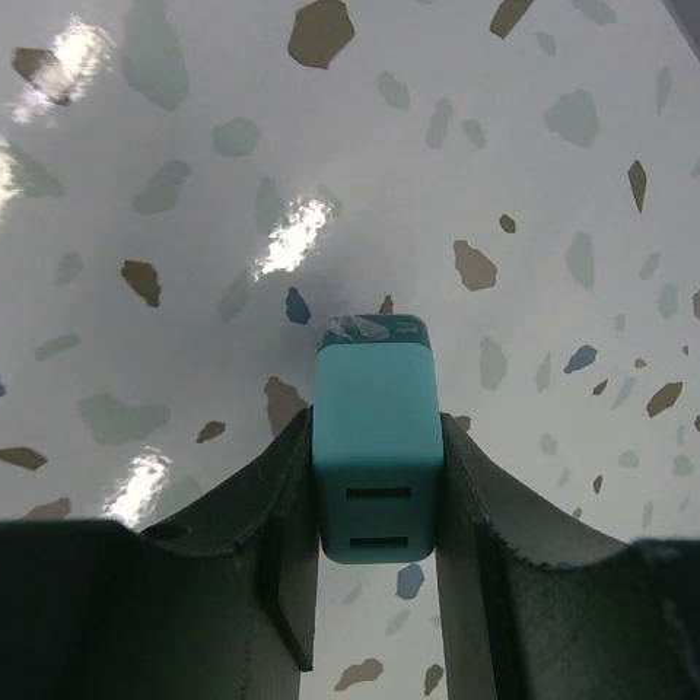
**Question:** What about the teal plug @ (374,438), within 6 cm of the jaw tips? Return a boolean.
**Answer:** true

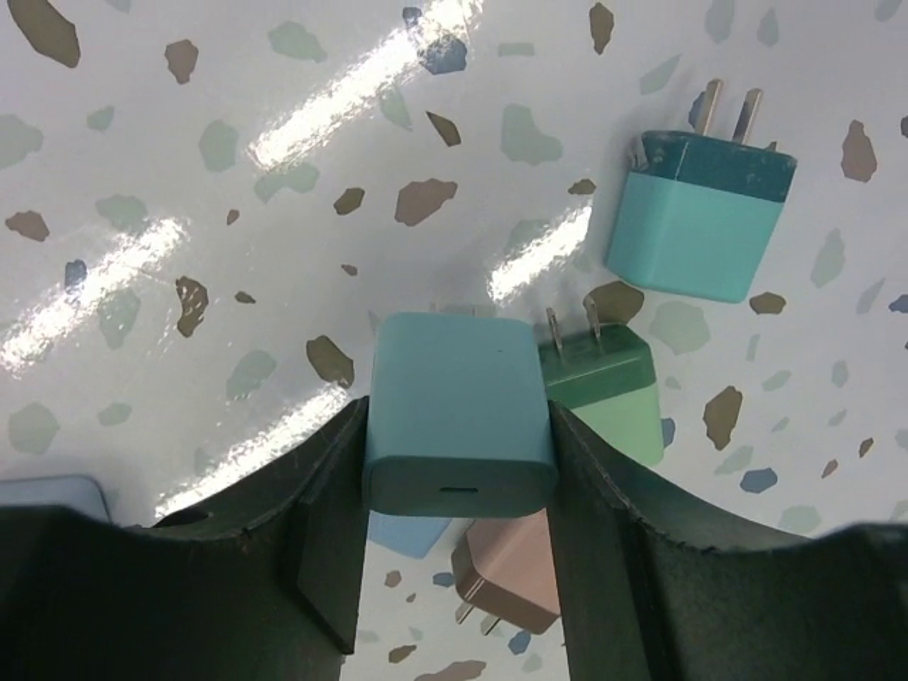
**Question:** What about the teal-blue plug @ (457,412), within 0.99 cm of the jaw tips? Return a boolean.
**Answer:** false

